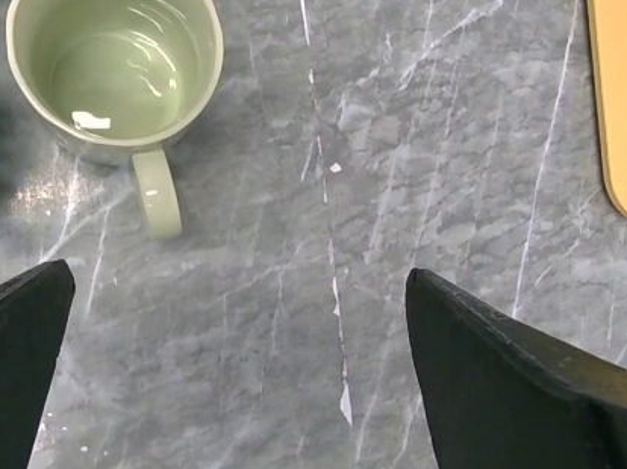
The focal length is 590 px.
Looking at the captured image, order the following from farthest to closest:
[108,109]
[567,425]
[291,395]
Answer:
[291,395] > [108,109] > [567,425]

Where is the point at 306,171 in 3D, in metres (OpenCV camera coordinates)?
(-0.005, -0.037, 0.350)

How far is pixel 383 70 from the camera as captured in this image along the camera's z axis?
0.37 metres

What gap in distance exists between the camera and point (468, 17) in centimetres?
39.0

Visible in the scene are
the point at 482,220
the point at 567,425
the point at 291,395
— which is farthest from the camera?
the point at 482,220

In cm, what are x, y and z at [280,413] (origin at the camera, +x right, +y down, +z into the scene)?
(-1.9, 10.2, 34.1)

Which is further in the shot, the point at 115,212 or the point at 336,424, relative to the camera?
the point at 336,424

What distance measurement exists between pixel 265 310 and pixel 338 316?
4.4cm

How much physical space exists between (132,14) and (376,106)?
0.15 m

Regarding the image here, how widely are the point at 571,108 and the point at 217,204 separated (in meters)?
0.25

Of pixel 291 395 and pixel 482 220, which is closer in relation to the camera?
pixel 291 395

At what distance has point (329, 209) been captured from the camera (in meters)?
0.35

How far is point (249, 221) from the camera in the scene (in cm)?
33.8

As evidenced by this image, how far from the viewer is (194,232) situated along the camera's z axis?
32.7 centimetres

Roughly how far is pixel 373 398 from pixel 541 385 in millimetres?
289

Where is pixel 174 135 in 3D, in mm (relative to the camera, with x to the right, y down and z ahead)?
(-58, -41, 241)

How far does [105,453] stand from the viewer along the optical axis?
30.9 cm

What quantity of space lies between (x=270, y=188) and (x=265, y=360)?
0.323 ft

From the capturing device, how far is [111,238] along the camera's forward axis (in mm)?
312

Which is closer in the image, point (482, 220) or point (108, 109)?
point (108, 109)

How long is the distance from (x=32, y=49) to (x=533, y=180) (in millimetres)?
313

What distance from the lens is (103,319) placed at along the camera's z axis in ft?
1.02

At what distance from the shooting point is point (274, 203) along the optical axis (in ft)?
1.13
